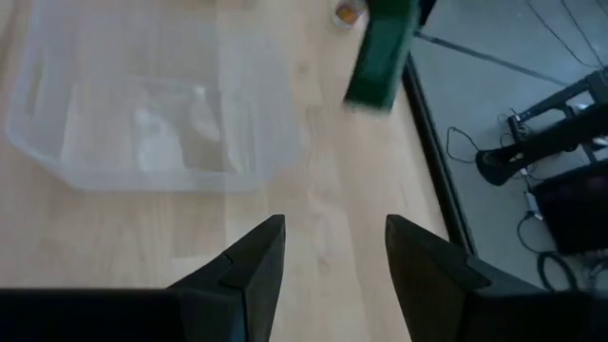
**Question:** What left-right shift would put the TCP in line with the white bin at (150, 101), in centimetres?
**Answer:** left 17.0

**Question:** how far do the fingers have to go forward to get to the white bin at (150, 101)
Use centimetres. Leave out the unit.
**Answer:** 22.5

